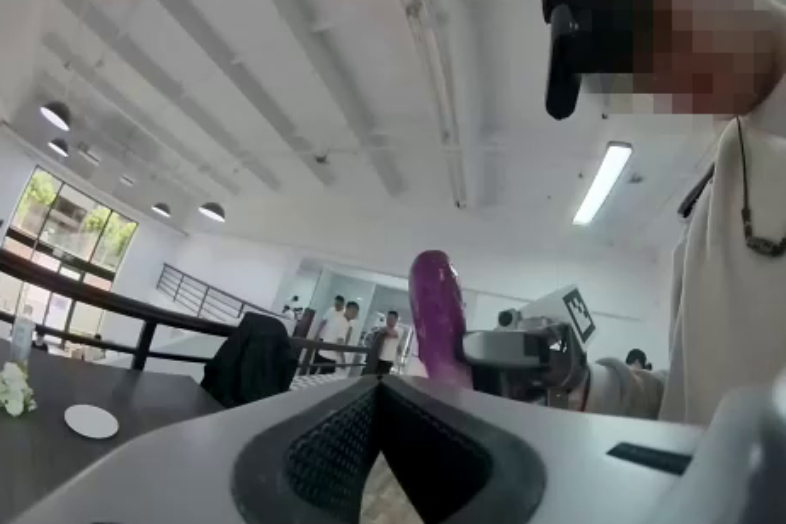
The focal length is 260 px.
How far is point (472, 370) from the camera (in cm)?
20.4
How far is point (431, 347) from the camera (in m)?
0.213
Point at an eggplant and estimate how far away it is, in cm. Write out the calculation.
Position in the image: (438, 310)
Edge pixels: (414, 323), (463, 317)
Apparent size = sqrt((463 - 414)^2 + (323 - 317)^2) = 49 px
True size ≈ 4.3 cm
Distance = focal length * true size / apparent size = 260 * 4.3 / 49 = 22.8 cm
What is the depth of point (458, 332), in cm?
21.0
